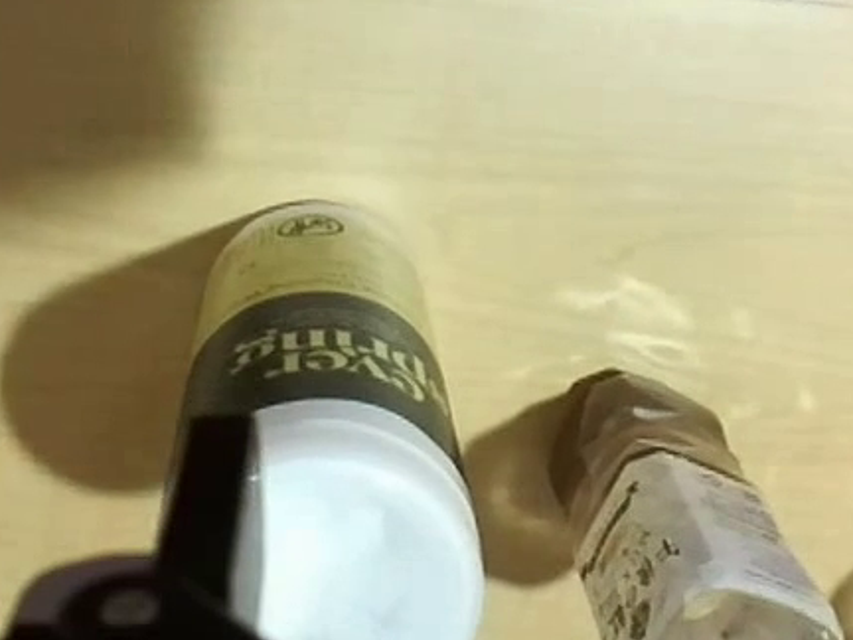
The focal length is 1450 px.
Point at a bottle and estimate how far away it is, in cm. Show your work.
Position in the image: (709, 607)
Edges: (594, 616), (791, 550)
Apparent span = sqrt((791 - 594)^2 + (616 - 550)^2) = 208 px
Real span ≈ 6.5 cm
Depth = focal length * real span / apparent span = 1450 * 6.5 / 208 = 45.3 cm
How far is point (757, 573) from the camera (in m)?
0.434
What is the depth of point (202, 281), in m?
0.559
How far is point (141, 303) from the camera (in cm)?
56.2
